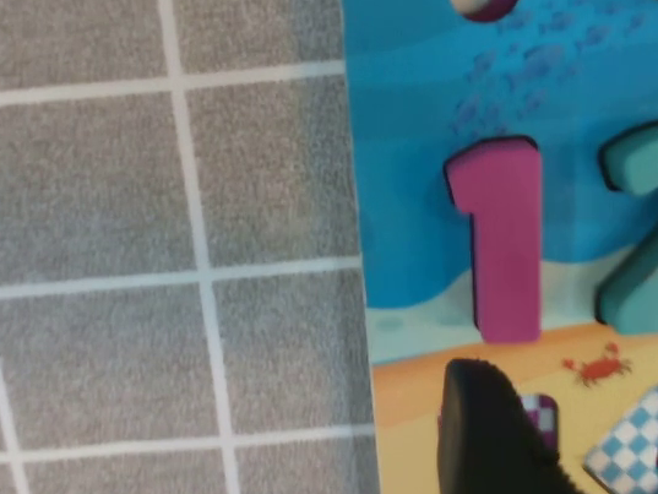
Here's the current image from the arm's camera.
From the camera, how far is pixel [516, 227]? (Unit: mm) The camera is 137 mm from pixel [516, 227].
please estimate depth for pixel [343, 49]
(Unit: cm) 13.4 cm or so.
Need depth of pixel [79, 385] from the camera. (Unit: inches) Depth: 6.2 in.
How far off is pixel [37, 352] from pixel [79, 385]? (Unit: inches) I'd say 0.4 in.
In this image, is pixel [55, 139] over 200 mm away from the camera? no
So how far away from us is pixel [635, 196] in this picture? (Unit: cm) About 14.1 cm from the camera.
